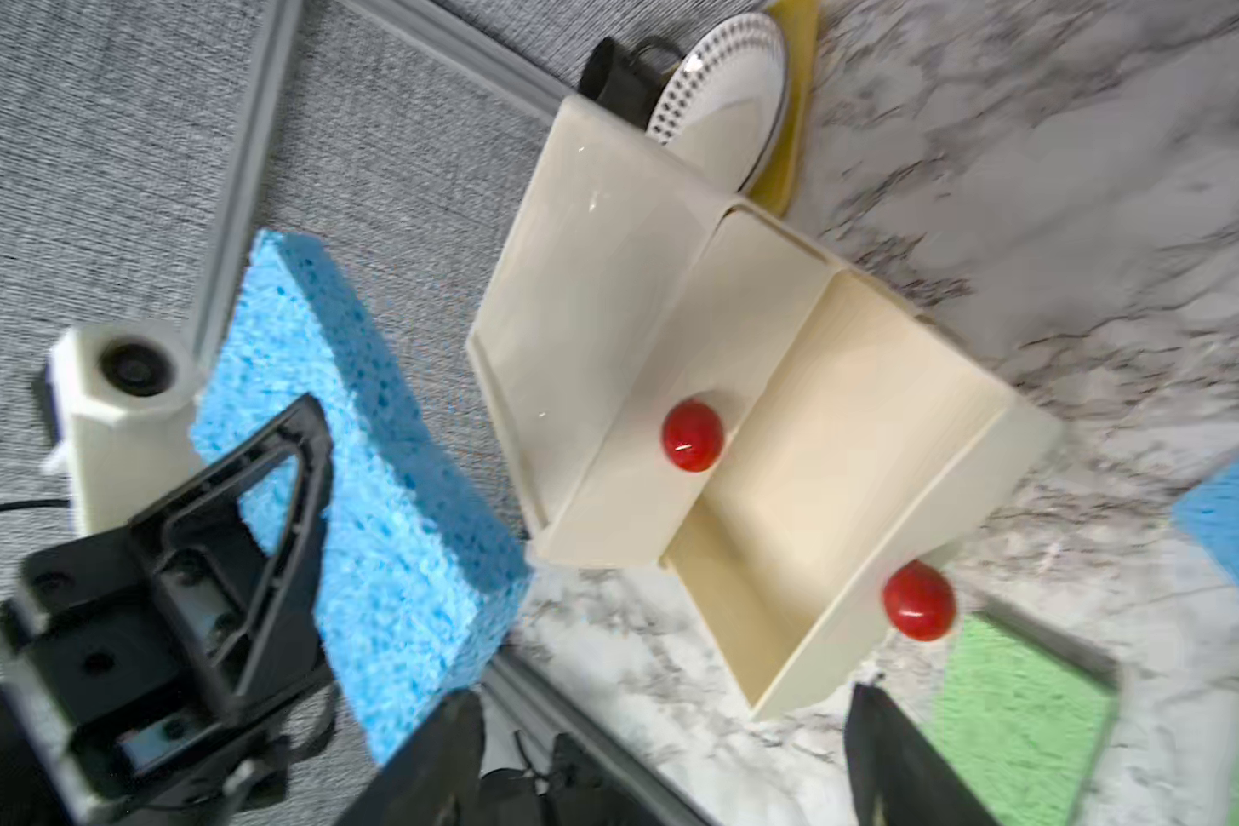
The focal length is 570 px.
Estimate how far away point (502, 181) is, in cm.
81.6
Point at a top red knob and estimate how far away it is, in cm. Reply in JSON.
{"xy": [693, 431], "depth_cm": 26.0}
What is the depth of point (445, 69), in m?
0.766
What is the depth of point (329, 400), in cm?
14.4
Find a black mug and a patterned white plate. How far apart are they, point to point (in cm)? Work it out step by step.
Black mug: pixel (619, 83), depth ~ 62.5 cm
Patterned white plate: pixel (716, 119), depth ~ 59.9 cm
Difference in the image plane ~ 11.3 cm
Depth difference = 62.5 - 59.9 = 2.6 cm
Straight-line distance = sqrt(difference in the image plane**2 + depth difference**2) = sqrt(11.3**2 + 2.6**2) = 11.6 cm
